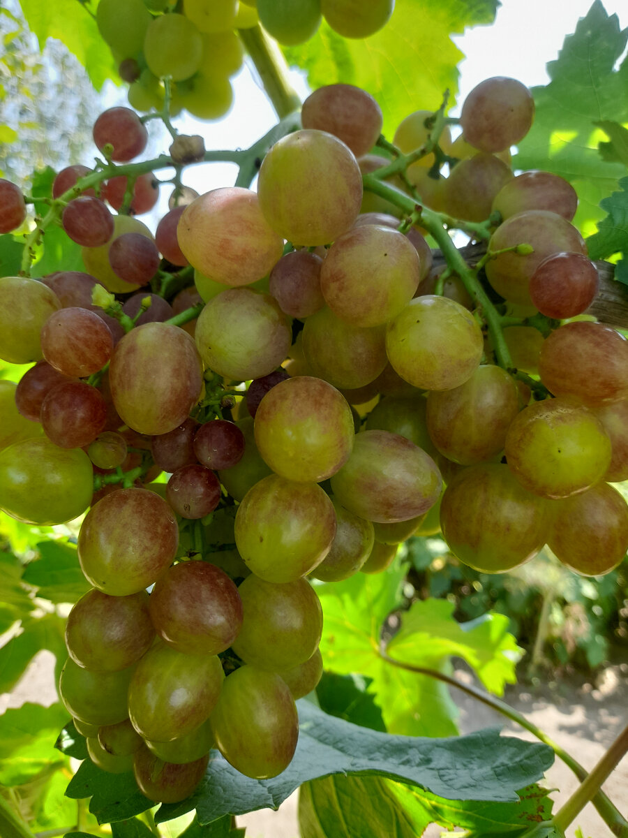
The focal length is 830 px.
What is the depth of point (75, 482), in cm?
18.7
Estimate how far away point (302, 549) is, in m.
0.178
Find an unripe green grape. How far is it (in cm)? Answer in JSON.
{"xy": [310, 188], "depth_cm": 17.5}
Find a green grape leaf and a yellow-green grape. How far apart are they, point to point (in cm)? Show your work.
Green grape leaf: at (372, 757), depth ≈ 23.9 cm
Yellow-green grape: at (172, 47), depth ≈ 25.5 cm
Gap in the image plane ≈ 22.1 cm
Depth gap = 25.5 - 23.9 = 1.6 cm
Distance = sqrt(gap in the image plane^2 + depth gap^2) = sqrt(22.1^2 + 1.6^2) = 22.2 cm
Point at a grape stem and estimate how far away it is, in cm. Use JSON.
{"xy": [451, 260], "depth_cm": 19.9}
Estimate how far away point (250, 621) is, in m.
0.189
